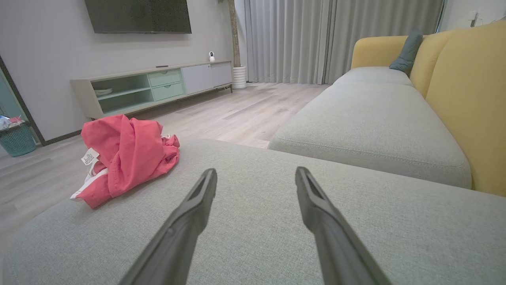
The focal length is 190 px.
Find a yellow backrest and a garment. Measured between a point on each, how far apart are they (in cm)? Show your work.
Yellow backrest: pixel (466, 99), depth ≈ 61.9 cm
Garment: pixel (123, 158), depth ≈ 36.9 cm
Gap in the image plane ≈ 99.0 cm
Depth gap = 61.9 − 36.9 = 25.0 cm
Straight-line distance = √(gap in the image plane² + depth gap²) = √(99.0² + 25.0²) = 102.1 cm
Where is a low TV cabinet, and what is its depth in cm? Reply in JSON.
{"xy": [154, 84], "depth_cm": 210.5}
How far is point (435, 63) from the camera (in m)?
1.183
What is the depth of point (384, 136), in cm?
56.1
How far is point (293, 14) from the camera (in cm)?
328.9
